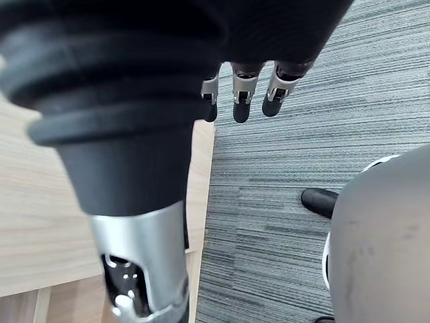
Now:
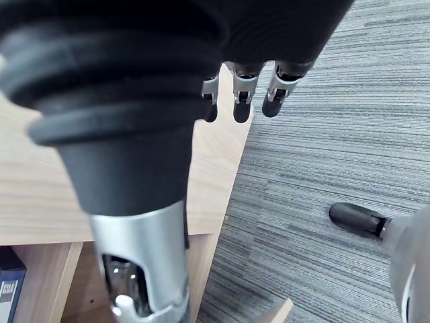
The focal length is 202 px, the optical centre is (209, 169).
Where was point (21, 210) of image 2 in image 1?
out of view
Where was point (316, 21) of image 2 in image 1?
on the gripper
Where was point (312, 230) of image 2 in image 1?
[287, 226]
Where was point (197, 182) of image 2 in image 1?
hidden
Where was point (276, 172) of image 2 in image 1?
[245, 178]
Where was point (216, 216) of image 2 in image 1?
[197, 231]
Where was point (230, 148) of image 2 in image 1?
[198, 162]
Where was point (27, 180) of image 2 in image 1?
out of view
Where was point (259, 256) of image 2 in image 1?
[244, 263]
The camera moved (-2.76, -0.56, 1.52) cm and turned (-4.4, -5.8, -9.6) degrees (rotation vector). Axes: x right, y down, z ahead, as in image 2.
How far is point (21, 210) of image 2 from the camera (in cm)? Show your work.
Same point in image 1: out of view, so can't triangulate
Estimated depth ≈ 22.4 cm
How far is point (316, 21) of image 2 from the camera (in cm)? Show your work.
Same point in image 1: it moves with the camera, so can't triangulate
Estimated depth ≈ 6.1 cm
